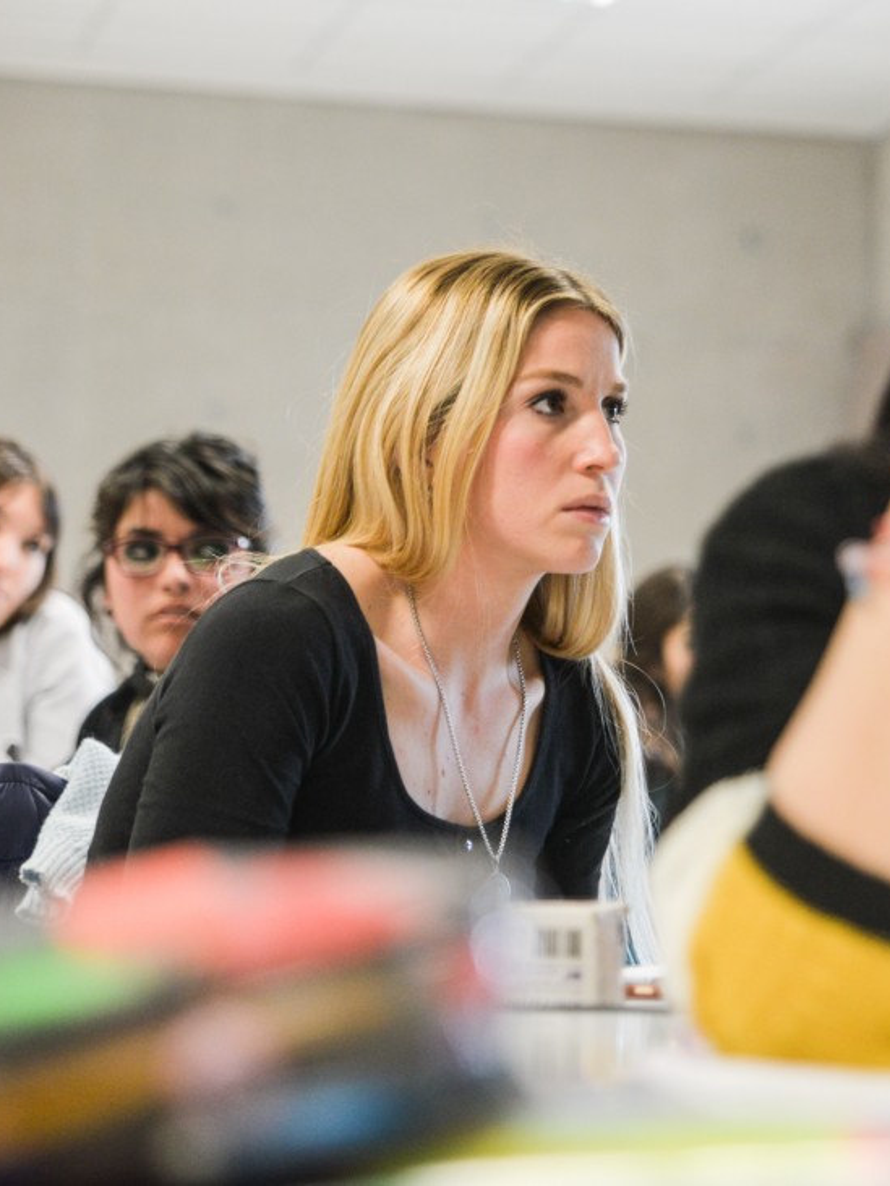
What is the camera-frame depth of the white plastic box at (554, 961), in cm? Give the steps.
Edge pixels: (500, 954), (625, 954)
Physical span across the line of sight ≈ 6.0 cm
Span in pixels = 625 − 500 = 125 px
Focal length ≈ 4520 px
Distance from the camera = focal length × physical span ÷ span in pixels = 4520 × 6.0 ÷ 125 = 217.0 cm
